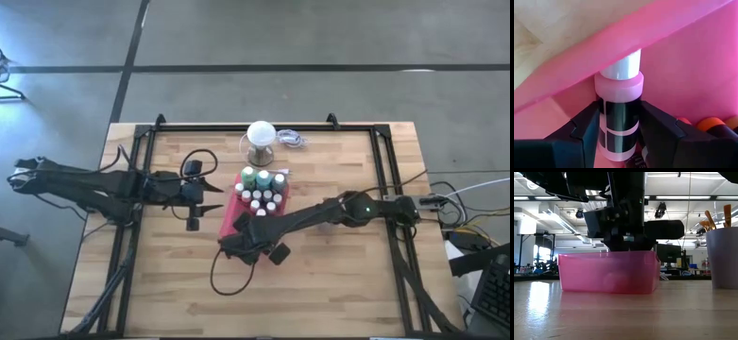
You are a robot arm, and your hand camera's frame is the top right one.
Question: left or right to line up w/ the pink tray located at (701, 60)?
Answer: right

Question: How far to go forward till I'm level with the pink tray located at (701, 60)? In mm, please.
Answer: 31 mm

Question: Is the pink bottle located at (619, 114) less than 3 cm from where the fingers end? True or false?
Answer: true

